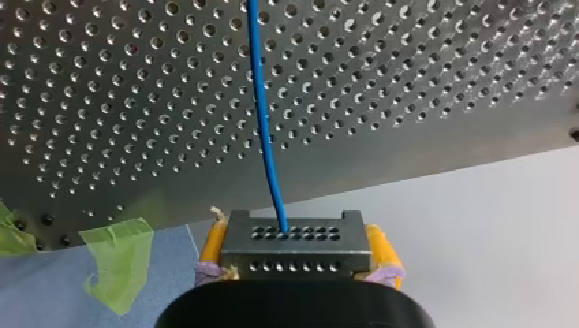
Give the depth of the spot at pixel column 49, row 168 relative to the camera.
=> Looks like 36.5 cm.
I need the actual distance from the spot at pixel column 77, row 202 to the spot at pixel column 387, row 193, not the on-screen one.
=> Estimated: 29.8 cm.
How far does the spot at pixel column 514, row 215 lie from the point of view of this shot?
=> Depth: 43.6 cm.
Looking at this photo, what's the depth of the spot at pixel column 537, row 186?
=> Around 41.2 cm.
